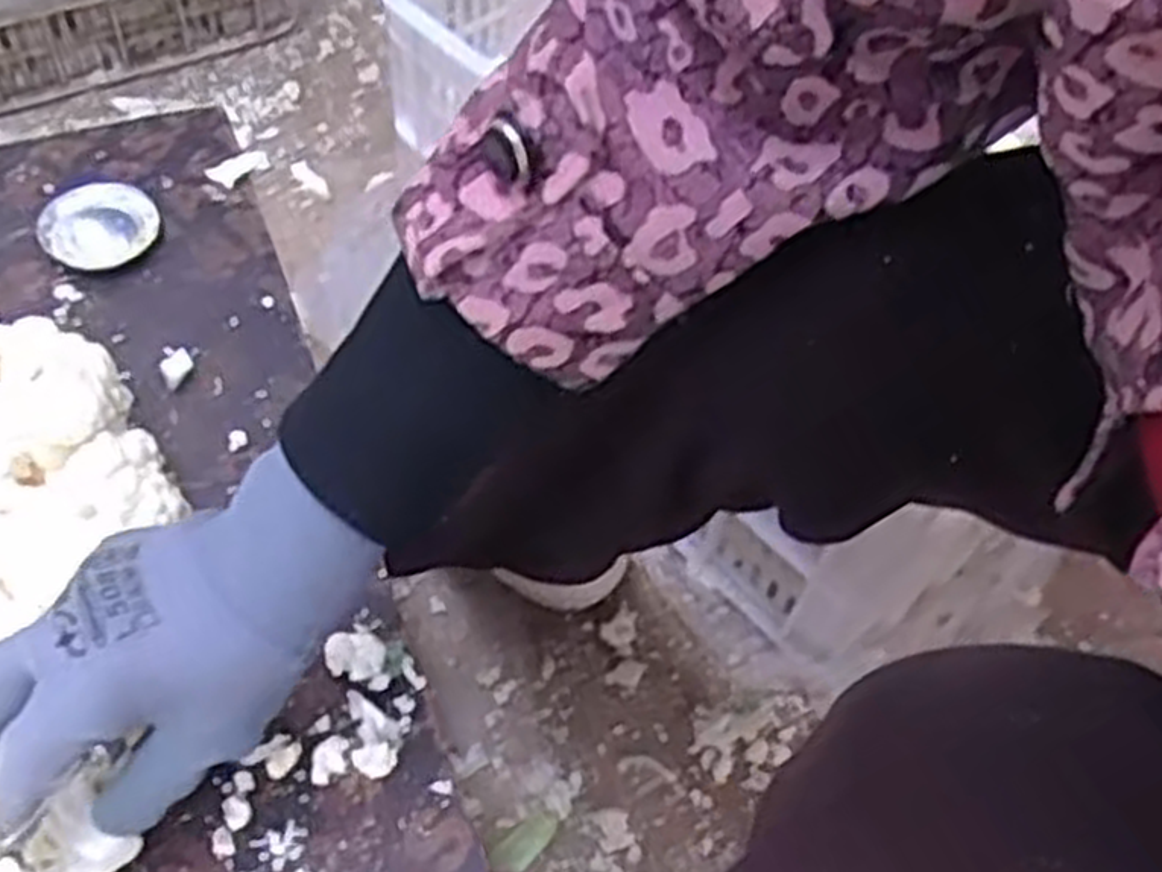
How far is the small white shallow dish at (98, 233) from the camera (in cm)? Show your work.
Opposite edges: (35, 228), (161, 228)
True span ≈ 7.3 cm
Span in the image = 161 − 35 = 126 px
Focal length ≈ 1200 px
Distance from the camera = focal length × true span ÷ span in the image = 1200 × 7.3 ÷ 126 = 69.5 cm
